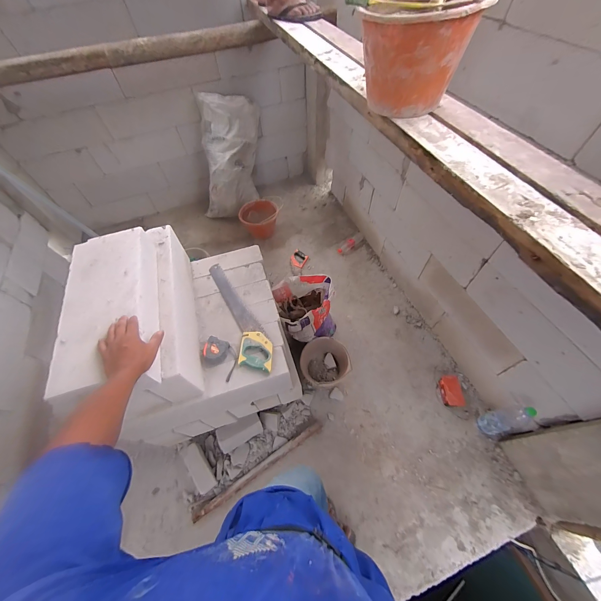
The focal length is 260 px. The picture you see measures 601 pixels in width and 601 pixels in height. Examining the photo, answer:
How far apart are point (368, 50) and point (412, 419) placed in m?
1.407

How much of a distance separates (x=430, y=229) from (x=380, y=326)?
61.1 cm

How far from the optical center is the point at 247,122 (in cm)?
181.7

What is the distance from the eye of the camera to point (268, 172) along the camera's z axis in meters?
2.312

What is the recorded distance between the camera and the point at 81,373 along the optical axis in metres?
0.579

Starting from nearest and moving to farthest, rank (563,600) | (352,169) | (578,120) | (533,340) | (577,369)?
1. (578,120)
2. (577,369)
3. (533,340)
4. (563,600)
5. (352,169)

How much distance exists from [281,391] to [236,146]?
1666 millimetres

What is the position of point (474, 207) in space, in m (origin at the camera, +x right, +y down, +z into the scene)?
(0.351, -0.187, 0.532)

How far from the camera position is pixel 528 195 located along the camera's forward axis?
490 mm

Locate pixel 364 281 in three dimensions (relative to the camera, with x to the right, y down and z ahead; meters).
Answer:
(0.439, -0.132, 1.811)

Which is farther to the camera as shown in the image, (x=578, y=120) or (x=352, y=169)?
(x=352, y=169)

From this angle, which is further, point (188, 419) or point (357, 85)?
point (188, 419)

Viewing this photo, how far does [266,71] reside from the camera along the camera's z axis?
68.96 inches

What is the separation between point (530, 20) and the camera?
0.693 metres

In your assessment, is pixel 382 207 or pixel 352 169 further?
pixel 352 169

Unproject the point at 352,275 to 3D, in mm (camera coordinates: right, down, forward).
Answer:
(367, -178, 1856)

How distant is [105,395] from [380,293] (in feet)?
5.120

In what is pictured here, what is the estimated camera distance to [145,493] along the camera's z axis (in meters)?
1.195

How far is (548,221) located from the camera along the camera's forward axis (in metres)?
0.455

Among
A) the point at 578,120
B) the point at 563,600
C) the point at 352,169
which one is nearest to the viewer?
the point at 578,120

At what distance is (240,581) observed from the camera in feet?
0.697

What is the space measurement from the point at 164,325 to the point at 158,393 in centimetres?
18.5

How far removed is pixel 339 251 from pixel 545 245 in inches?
59.78
